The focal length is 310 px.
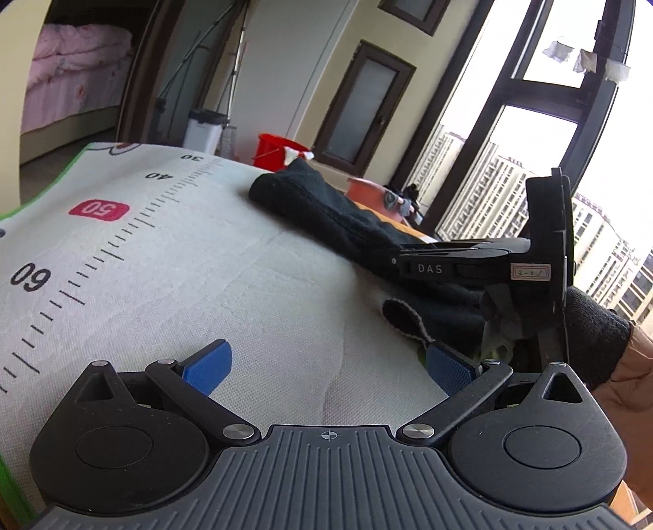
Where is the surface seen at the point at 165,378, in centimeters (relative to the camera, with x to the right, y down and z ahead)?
(-5.0, 3.4, 8.1)

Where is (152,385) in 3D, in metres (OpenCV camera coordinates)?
(-0.055, 0.037, 0.080)

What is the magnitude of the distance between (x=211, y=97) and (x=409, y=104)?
54.75 inches

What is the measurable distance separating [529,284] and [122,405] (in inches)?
9.88

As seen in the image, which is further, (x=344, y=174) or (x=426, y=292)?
(x=344, y=174)

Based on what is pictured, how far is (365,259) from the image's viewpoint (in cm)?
30.6

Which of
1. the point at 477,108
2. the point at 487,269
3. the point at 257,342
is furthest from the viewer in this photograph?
the point at 477,108

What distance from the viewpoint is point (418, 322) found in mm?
247

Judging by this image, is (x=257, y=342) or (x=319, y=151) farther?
(x=319, y=151)

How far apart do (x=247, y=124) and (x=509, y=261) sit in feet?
6.709

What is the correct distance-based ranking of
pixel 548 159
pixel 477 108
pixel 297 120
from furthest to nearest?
1. pixel 297 120
2. pixel 477 108
3. pixel 548 159

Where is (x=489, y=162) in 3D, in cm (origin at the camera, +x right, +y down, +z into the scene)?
(83.5, -54.7, 136.4)

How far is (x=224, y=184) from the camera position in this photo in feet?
1.152

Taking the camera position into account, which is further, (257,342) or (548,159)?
(548,159)

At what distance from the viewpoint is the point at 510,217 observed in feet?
3.710

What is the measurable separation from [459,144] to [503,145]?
0.413 m

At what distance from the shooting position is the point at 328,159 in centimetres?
213.5

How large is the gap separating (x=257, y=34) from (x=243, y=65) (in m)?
0.244

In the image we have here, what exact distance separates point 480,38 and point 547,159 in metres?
1.381

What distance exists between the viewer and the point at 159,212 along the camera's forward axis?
0.798ft

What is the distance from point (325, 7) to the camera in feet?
4.839

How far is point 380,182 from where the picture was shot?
2.234 meters

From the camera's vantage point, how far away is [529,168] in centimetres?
106.9
